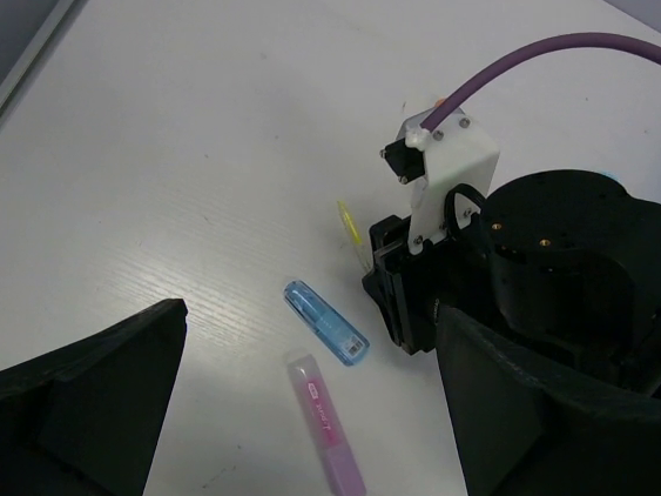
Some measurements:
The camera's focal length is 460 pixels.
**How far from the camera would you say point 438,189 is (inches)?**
9.9 in

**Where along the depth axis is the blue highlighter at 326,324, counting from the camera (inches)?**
14.7 in

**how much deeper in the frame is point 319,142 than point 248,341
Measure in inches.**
2.2 in

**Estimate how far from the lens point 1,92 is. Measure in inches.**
14.9 in

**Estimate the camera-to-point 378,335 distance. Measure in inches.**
15.6 in

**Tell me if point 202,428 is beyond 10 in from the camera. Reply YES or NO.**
YES

